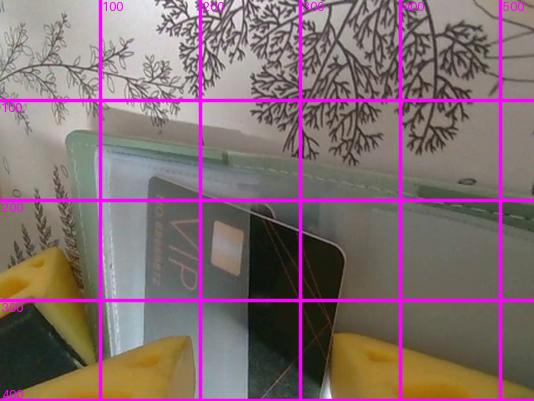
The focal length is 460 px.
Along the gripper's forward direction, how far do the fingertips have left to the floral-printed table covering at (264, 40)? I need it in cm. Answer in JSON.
{"answer_cm": 3.4}
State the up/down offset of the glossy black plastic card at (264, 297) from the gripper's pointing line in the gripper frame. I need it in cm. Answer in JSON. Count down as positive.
{"down_cm": -0.2}
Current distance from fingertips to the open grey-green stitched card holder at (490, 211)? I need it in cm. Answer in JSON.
{"answer_cm": 5.1}
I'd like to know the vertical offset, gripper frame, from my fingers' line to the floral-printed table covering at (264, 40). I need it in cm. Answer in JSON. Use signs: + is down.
{"down_cm": -5.7}
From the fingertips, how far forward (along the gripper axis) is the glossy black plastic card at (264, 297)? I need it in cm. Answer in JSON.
{"answer_cm": 1.6}
